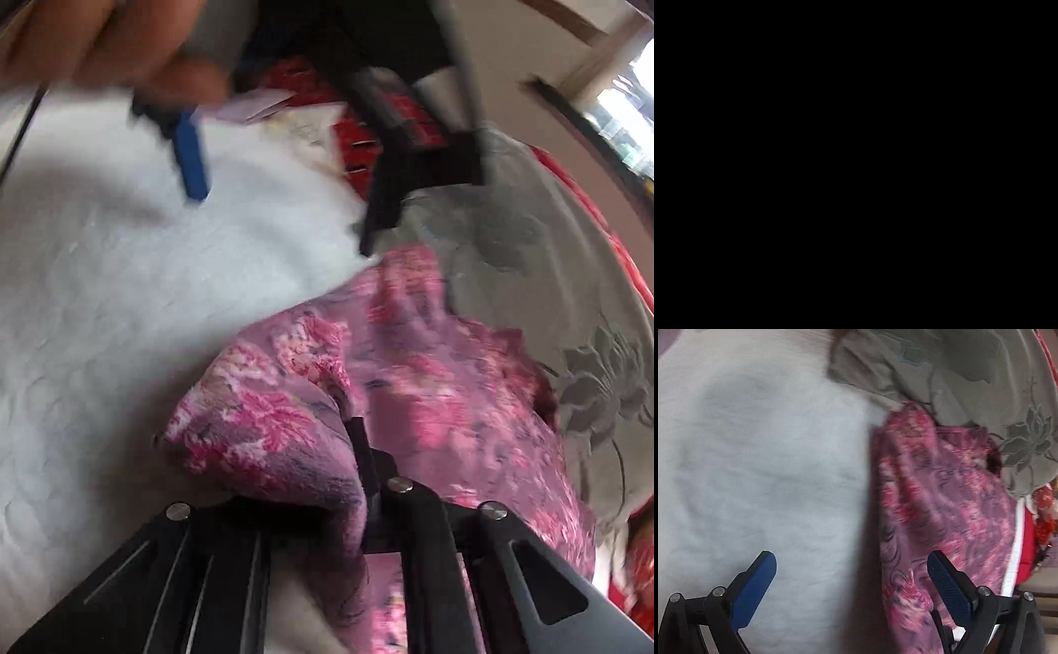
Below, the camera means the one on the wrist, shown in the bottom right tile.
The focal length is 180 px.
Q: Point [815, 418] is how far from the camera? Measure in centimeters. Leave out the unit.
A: 16.8
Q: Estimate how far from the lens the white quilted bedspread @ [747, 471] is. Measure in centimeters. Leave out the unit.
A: 13.2
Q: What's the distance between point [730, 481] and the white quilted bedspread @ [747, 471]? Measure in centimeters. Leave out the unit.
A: 1.7
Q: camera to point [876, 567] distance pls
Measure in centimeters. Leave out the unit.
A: 16.8
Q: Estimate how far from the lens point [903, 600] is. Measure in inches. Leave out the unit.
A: 5.0
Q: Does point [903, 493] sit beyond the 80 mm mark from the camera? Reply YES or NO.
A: YES
